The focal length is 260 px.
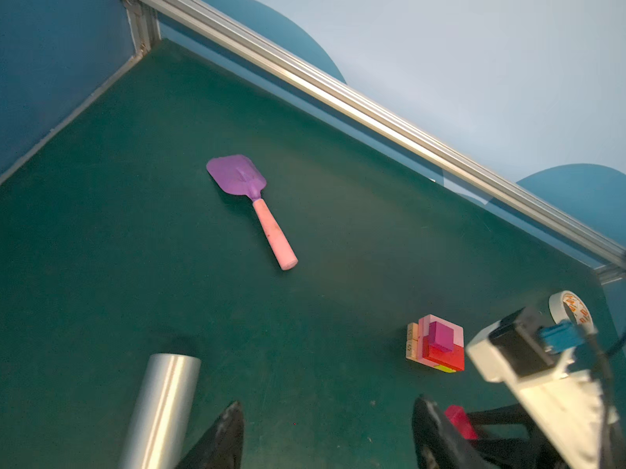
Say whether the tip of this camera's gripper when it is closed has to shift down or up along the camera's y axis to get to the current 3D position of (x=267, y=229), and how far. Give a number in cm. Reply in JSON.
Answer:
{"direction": "up", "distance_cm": 6.2}

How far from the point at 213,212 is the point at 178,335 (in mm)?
157

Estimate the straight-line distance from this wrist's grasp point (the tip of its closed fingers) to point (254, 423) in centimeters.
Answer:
24.2

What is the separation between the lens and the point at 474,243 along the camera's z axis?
538 mm

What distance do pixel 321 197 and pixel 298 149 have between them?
0.10 meters

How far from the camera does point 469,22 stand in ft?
1.28

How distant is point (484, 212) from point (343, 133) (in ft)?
1.21

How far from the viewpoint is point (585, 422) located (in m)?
0.14

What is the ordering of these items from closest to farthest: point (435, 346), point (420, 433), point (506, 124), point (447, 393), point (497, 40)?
point (420, 433), point (435, 346), point (447, 393), point (497, 40), point (506, 124)

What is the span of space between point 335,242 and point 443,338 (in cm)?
20.1

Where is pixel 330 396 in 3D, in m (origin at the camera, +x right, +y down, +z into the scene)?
(0.023, 0.189, 0.314)

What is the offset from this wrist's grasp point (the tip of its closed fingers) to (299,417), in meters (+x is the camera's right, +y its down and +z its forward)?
(-0.021, 0.141, 0.203)

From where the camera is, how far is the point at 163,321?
298 mm

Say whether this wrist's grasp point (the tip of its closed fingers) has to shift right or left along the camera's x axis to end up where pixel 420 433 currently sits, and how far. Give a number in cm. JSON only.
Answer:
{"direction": "right", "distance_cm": 2.9}

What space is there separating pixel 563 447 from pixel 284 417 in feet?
0.81

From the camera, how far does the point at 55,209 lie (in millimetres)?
319

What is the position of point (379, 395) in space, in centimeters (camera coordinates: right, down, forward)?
(8.9, 20.0, 33.2)

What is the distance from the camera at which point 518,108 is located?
449mm

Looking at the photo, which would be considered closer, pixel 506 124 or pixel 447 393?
pixel 447 393

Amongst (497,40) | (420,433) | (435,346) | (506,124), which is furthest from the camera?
(506,124)

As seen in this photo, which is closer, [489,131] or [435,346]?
[435,346]

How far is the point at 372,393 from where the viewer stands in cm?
33.0

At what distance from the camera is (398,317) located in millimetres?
395

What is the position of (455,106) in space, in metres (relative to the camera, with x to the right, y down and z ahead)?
(0.257, -0.213, 0.474)

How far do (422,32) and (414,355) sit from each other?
17.90 inches

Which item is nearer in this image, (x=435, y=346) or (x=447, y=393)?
(x=435, y=346)

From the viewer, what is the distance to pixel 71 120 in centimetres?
37.8
